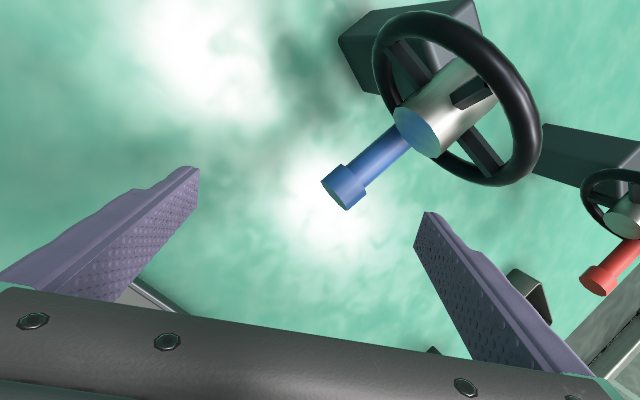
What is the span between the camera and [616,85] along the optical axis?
0.500 metres

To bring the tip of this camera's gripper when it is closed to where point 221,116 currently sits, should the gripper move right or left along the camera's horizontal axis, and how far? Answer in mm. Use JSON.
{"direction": "left", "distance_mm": 72}

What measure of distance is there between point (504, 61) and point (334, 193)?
12.1cm

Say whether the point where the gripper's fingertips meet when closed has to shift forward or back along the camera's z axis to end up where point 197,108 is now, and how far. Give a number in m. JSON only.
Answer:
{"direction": "forward", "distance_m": 0.065}

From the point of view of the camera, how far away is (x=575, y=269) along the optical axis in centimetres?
65.1

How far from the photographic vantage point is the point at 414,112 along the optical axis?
0.603ft

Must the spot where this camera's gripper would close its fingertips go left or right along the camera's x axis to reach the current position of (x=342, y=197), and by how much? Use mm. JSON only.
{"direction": "right", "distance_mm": 20}

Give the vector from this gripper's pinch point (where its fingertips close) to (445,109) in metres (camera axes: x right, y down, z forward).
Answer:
(0.069, -0.051, -0.026)

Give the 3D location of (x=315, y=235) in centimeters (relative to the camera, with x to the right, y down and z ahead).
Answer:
(-0.5, 3.6, 36.6)

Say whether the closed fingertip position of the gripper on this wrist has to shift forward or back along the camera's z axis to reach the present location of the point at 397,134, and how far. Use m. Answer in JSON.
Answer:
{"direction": "forward", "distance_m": 0.032}

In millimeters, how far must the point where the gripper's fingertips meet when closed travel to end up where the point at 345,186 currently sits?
33

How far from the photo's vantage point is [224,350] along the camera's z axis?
0.223 feet

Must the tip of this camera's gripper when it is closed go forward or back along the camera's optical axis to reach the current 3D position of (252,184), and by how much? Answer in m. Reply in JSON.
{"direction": "forward", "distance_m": 0.107}

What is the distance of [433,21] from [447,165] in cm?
10.1

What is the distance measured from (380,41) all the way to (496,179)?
0.323ft

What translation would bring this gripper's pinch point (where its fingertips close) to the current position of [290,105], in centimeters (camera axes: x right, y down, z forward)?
(-2.0, -8.5, 9.6)

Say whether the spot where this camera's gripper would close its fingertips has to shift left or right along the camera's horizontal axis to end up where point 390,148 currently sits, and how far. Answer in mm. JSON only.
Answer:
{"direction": "right", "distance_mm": 52}

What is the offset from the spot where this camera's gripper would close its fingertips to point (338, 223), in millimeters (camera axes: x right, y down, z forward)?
(24, 19, 165)

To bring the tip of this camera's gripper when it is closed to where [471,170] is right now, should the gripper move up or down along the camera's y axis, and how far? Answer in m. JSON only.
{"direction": "up", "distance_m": 0.023}

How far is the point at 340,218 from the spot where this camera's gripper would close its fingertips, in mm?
167
